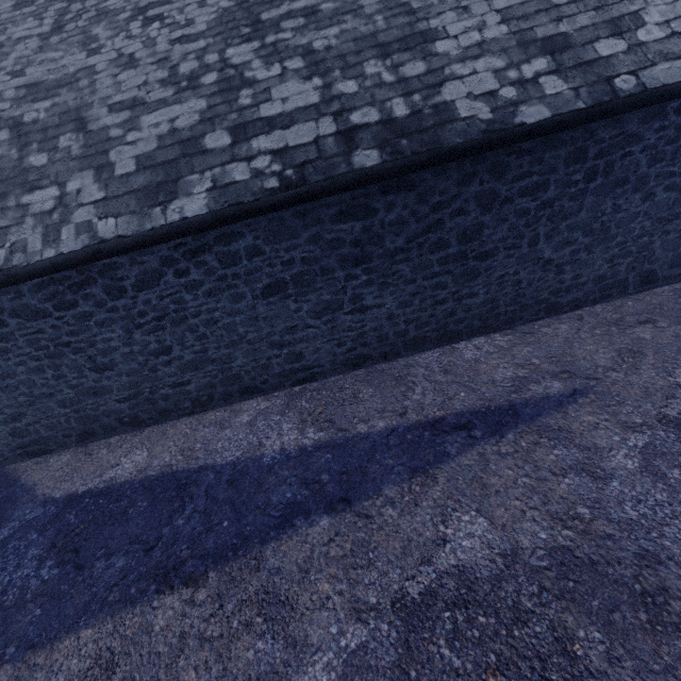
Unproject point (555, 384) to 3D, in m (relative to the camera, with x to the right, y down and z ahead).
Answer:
(2.77, 0.57, 4.38)

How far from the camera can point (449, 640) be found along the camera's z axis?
255cm

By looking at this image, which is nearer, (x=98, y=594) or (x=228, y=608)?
(x=228, y=608)

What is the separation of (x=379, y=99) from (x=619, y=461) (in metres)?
4.90

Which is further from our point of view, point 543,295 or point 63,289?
point 543,295

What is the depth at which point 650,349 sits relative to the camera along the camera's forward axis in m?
4.50

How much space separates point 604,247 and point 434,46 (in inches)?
147

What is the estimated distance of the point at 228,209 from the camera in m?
4.04

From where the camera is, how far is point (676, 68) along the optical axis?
159 inches

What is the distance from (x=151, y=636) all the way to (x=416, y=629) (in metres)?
2.35

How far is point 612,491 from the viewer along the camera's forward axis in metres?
3.15

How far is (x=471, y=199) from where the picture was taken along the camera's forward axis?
4.52 meters

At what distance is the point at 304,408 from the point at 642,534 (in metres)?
3.88

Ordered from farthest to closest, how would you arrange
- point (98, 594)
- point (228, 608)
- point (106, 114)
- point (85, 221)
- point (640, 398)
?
1. point (106, 114)
2. point (85, 221)
3. point (640, 398)
4. point (98, 594)
5. point (228, 608)

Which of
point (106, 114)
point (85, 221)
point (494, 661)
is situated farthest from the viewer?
point (106, 114)

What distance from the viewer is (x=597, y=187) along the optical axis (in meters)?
4.64

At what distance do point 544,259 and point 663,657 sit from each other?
14.6ft

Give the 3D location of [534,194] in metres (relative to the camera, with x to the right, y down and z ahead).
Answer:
(2.62, -1.97, 4.59)

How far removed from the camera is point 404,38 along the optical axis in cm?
454

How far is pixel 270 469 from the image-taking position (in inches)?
170

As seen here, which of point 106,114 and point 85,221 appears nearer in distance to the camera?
point 85,221

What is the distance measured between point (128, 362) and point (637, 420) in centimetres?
655

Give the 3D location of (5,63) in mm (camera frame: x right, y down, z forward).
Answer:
(-5217, -4322, 5309)
